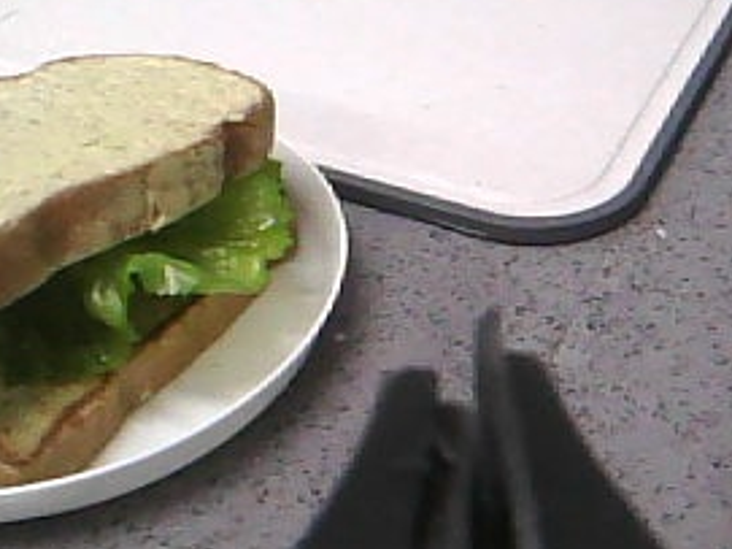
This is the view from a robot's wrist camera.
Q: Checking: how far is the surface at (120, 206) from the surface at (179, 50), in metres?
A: 0.19 metres
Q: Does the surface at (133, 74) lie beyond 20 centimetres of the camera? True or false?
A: true
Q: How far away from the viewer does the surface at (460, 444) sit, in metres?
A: 0.10 metres
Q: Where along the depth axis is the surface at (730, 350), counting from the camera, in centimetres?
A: 40 centimetres
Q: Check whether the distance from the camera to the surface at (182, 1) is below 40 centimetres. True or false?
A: false
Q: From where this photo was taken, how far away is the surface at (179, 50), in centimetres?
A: 53 centimetres
